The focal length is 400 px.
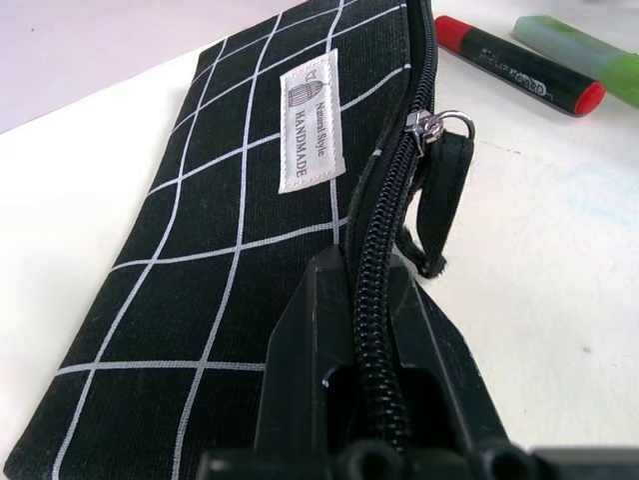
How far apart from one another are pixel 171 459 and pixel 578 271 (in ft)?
0.480

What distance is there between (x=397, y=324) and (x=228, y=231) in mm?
82

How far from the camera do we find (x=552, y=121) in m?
0.206

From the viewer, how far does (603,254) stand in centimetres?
14.8

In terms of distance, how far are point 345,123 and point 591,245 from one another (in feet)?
0.352

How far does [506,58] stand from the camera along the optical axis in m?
0.228

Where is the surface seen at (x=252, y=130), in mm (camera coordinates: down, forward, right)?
(-46, 162, -28)

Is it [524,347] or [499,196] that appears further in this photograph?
[499,196]

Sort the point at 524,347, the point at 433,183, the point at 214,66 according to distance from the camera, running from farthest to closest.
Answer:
the point at 214,66 → the point at 524,347 → the point at 433,183

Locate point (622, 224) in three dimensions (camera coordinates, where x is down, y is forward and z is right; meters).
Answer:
(-0.007, 0.158, 0.123)

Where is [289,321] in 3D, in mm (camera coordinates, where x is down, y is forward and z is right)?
(14, 68, -5)

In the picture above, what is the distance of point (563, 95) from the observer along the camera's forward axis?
204mm

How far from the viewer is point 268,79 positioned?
0.574ft

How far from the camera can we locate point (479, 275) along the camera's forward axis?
146 millimetres

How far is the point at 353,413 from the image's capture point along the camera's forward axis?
60 mm

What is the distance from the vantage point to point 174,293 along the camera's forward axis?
0.425ft

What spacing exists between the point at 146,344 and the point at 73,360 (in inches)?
1.39

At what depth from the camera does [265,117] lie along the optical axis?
0.529 ft

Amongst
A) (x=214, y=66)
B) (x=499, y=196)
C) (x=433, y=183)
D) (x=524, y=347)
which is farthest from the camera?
(x=214, y=66)

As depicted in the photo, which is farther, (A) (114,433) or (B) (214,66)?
(B) (214,66)

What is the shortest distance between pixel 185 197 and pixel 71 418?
86 mm

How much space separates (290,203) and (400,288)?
0.064 m
